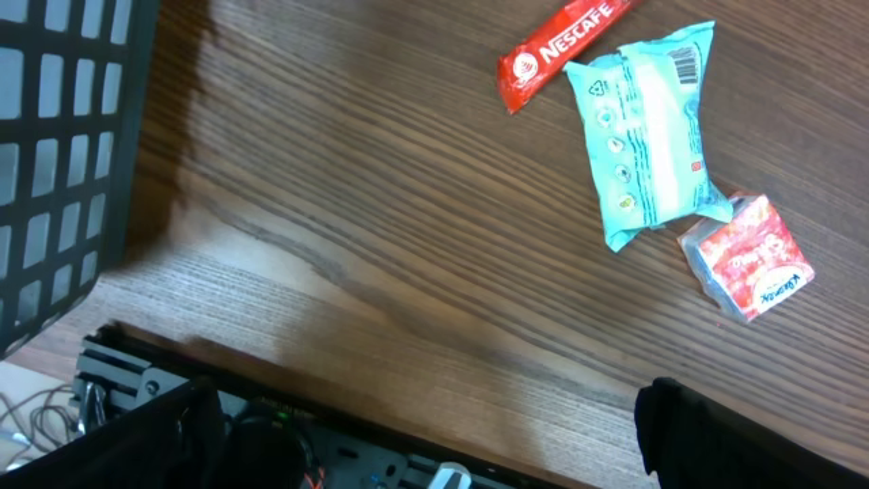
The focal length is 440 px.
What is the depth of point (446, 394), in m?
0.344
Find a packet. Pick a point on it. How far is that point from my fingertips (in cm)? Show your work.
Where the fingertips would meet: at (431, 400), depth: about 9.5 cm
Packet: at (638, 86), depth: about 24.6 cm
Ahead = object depth - fingertip depth = 24.6 - 9.5 = 15.1 cm
Right of the fingertips: about 11.5 cm
Down from the fingertips: about -12.3 cm
Straight-line distance = sqrt(ahead^2 + right^2 + down^2) = sqrt(15.1^2 + 11.5^2 + (-12.3)^2) = 22.6 cm
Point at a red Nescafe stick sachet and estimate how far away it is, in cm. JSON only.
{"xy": [562, 38], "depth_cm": 26.4}
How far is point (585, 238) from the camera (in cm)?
30.9
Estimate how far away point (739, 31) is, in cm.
27.3
